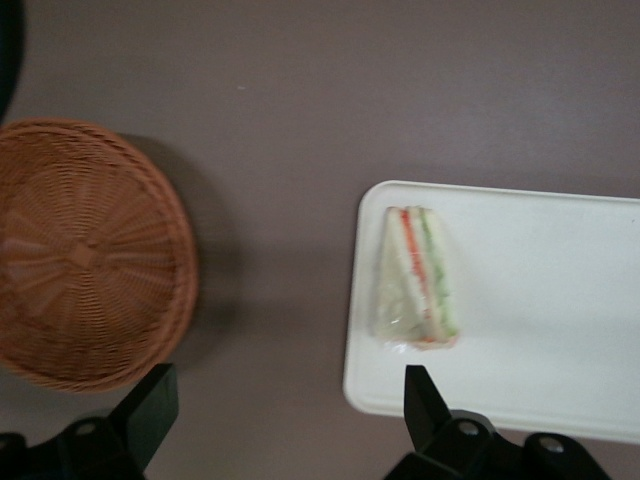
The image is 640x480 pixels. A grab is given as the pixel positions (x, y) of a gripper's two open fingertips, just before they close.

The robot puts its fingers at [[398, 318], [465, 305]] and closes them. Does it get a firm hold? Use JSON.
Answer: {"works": true}

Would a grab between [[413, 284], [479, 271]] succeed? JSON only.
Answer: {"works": false, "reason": "slips"}

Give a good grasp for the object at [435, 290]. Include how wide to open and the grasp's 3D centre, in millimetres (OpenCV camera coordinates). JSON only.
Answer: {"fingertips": [[402, 314], [461, 298]], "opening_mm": 56, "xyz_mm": [101, 57, 359]}

